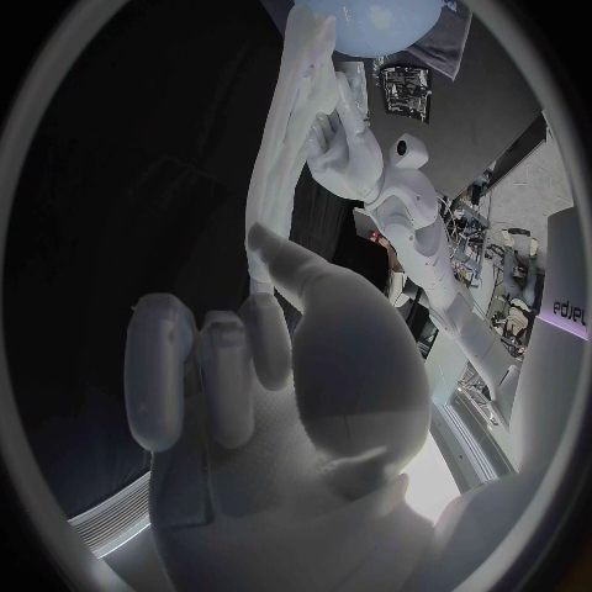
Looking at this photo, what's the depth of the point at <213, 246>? Approximately 2.1 ft.
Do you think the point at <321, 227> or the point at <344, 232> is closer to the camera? The point at <321, 227>.
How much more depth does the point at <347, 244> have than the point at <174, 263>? Approximately 7.0 ft.
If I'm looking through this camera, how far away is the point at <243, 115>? Approximately 1.6 ft.
